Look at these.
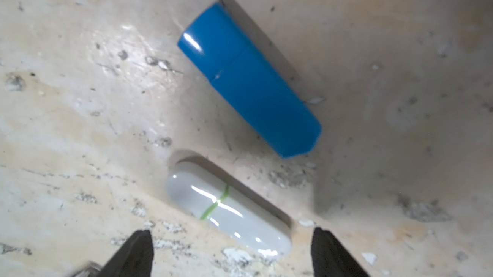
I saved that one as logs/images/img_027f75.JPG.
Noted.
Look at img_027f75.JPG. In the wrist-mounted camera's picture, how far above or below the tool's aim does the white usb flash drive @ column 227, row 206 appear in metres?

Up by 0.011 meters

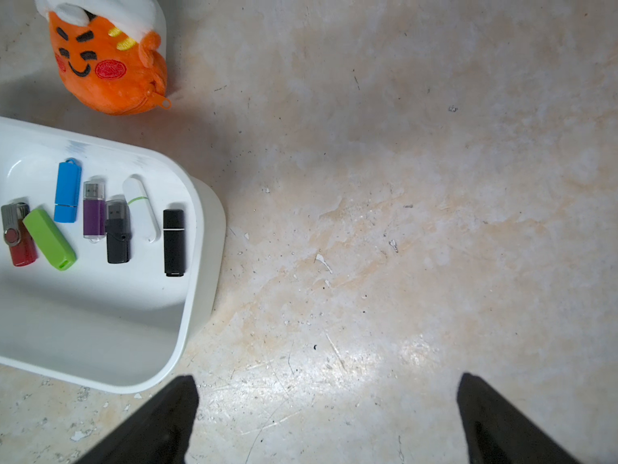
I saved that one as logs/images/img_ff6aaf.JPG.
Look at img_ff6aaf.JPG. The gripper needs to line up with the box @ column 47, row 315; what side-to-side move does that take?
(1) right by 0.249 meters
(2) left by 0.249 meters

(2)

